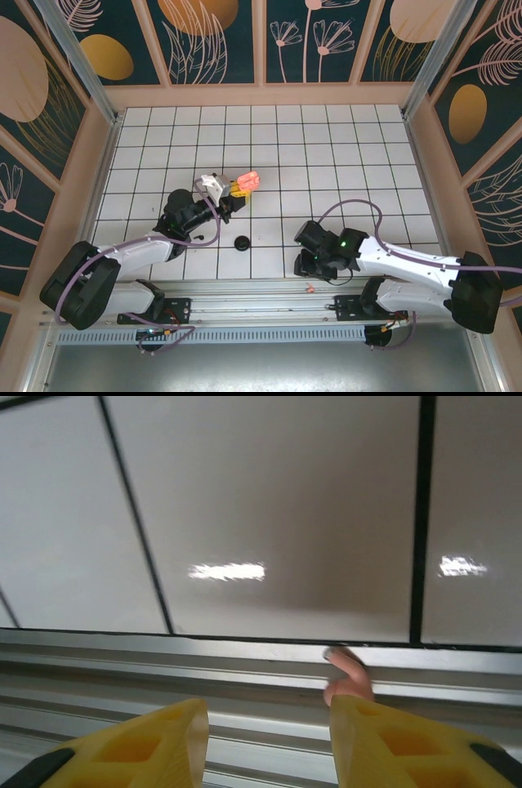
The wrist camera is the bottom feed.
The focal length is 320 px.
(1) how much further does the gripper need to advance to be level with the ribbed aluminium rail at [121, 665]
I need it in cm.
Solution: 7.8
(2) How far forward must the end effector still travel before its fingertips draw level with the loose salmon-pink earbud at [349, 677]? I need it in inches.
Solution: 1.6
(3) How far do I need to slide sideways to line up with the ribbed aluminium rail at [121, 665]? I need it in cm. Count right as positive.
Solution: -8.2
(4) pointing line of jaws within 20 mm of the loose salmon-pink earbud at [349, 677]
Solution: no
